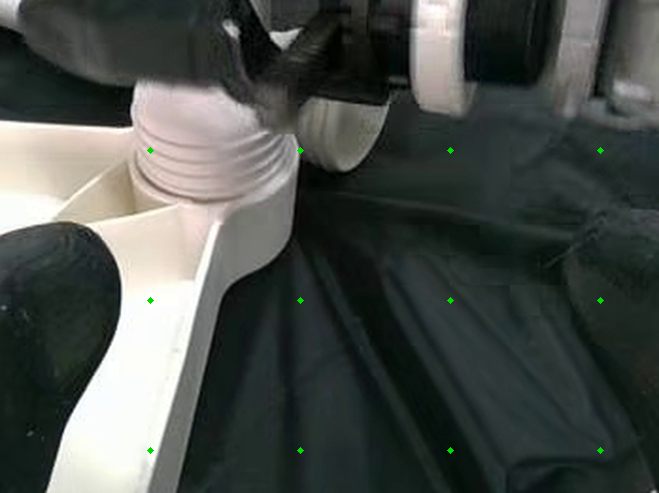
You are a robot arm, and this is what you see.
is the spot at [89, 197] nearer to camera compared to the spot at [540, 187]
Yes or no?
yes
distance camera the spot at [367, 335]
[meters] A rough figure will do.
Maybe 0.20 m.
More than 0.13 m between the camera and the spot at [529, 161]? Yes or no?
yes
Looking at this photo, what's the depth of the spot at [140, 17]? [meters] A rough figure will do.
Roughly 0.15 m from the viewpoint.
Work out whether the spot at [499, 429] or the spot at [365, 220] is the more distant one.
The spot at [365, 220], I'd say.
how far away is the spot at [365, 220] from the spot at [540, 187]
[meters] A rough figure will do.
Around 0.06 m, point to point.
